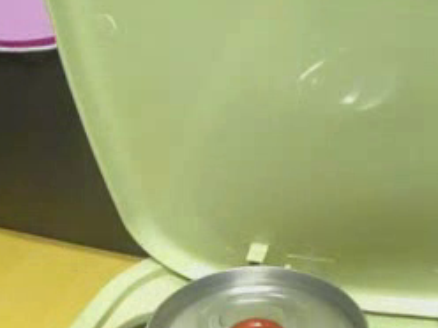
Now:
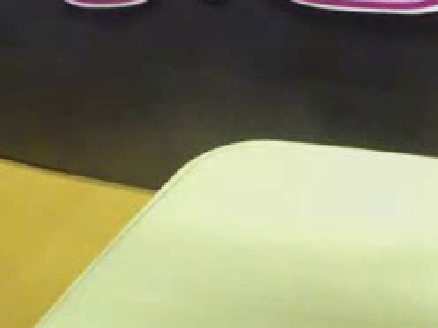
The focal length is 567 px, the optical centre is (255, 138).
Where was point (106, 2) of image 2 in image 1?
[16, 46]
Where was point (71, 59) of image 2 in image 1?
out of view
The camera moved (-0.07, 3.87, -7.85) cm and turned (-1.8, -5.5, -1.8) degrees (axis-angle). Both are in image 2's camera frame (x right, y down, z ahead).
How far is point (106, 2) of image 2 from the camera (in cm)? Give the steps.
Match in image 1: (16, 46)
Lens distortion: too large to triangulate
Depth by eye ≈ 47.2 cm
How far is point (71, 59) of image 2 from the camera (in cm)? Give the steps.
Match in image 1: out of view, so can't triangulate
Depth by eye ≈ 55.0 cm
